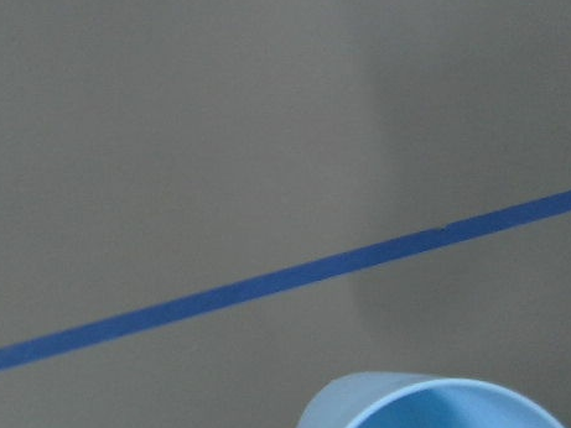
Question: does the camera sit more than 20 centimeters from the spot at pixel [503, 337]
Answer yes or no.
Answer: Yes.

Question: Estimate the camera's range to the spot at pixel [419, 265]. A rough figure will do.
Answer: 27 centimeters.

Question: Range to the spot at pixel [115, 393]? A rough figure will do.
Answer: 26 centimeters.

Question: Are the camera and the spot at pixel [43, 214] separated by more than 30 centimeters? Answer yes or no.
Answer: No.

Question: How far is the spot at pixel [503, 337] from the spot at pixel [115, 393]? A rough figure will do.
Answer: 18 centimeters.

